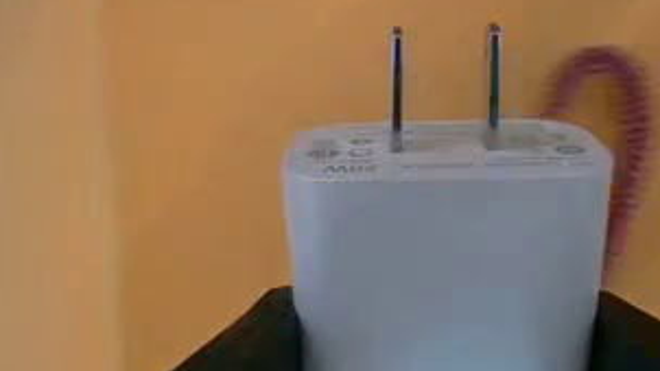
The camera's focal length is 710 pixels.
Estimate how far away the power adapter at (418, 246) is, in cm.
8.6
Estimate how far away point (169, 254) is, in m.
0.184
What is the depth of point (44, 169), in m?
0.185
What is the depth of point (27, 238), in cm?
18.6
